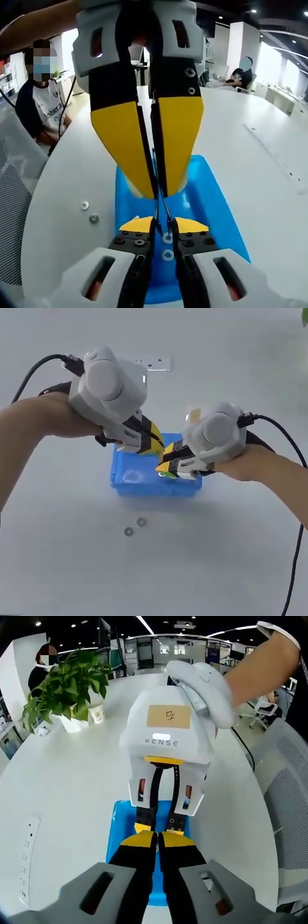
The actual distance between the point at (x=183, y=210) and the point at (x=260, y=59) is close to 4723 millimeters.
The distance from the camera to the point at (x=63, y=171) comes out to 235 millimeters.
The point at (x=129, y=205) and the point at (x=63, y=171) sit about 168 millimeters from each other.
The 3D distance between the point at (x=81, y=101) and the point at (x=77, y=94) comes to 888 millimeters.
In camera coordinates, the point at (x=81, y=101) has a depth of 2866 millimeters.
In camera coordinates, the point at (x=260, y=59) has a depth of 2309 millimeters.
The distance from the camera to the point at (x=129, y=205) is 180 millimeters.
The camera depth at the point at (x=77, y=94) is 3386 millimeters.
